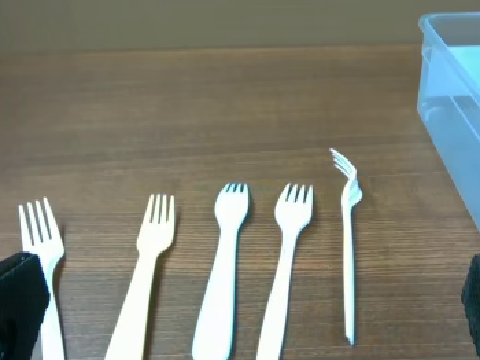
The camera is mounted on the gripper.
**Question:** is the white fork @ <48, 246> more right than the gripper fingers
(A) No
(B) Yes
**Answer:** A

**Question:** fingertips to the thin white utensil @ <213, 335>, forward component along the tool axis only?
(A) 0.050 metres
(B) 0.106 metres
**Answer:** B

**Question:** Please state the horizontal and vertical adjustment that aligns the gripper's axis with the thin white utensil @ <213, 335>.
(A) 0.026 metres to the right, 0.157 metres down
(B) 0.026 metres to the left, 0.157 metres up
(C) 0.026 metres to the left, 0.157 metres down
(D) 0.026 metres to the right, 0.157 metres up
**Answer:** C

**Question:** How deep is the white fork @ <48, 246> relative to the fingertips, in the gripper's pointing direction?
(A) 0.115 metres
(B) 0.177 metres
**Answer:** B

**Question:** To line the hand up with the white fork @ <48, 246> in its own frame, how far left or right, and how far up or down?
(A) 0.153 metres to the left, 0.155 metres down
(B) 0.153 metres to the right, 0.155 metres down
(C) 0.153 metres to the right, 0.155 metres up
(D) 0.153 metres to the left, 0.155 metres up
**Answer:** A

